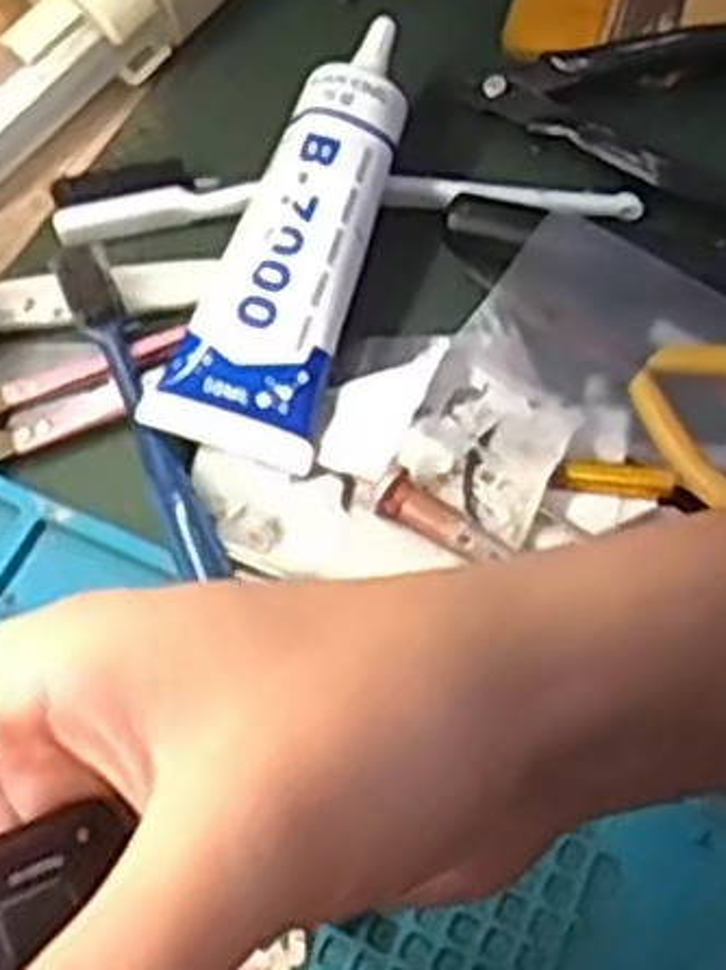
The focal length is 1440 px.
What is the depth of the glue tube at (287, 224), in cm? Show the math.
Edge pixels: (388, 15), (240, 458)
Actual size parallel to the image plane: about 13.1 cm
Apparent size = sqrt((388 - 240)^2 + (458 - 15)^2) = 467 px
Distance = focal length * actual size / apparent size = 1440 * 13.1 / 467 = 40.4 cm
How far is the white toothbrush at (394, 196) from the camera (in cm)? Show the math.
Edge pixels: (54, 219), (631, 192)
Actual size parallel to the image plane: about 17.0 cm
Apparent size = sqrt((631 - 54)^2 + (219 - 192)^2) = 578 px
Distance = focal length * actual size / apparent size = 1440 * 17.0 / 578 = 42.4 cm
